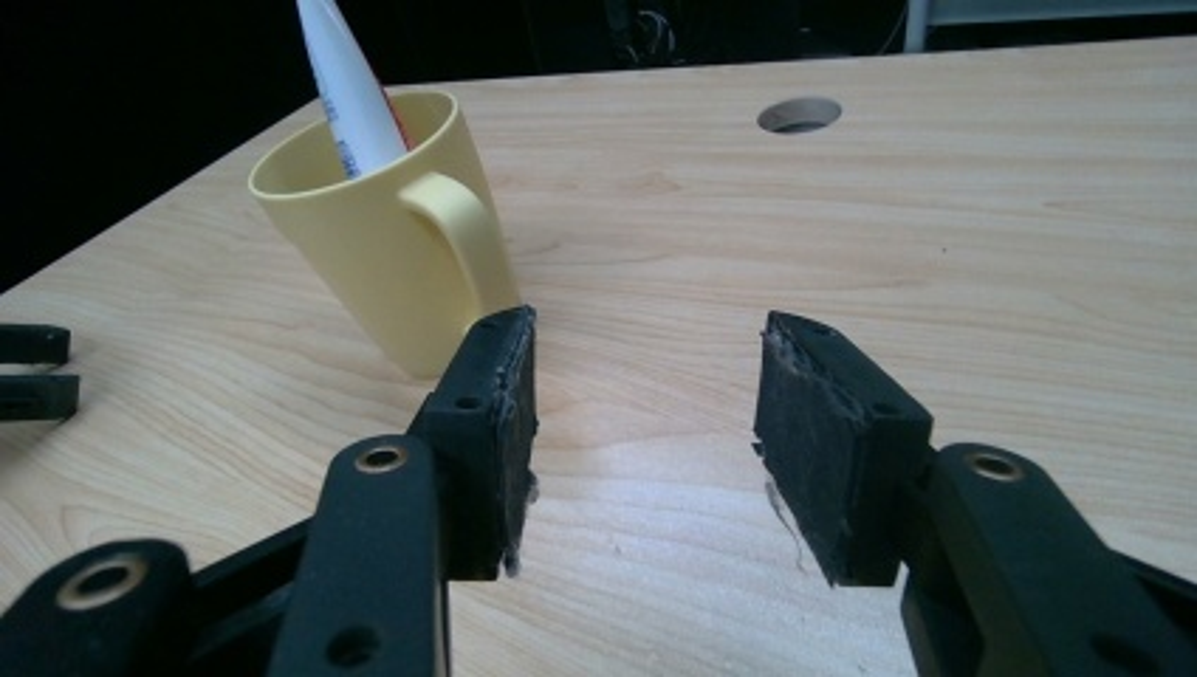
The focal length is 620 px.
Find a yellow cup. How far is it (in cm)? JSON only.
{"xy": [396, 232], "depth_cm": 22.0}
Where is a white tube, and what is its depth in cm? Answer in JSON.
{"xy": [362, 119], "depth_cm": 22.2}
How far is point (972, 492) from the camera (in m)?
0.063
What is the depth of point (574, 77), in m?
0.530
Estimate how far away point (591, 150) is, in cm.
41.5
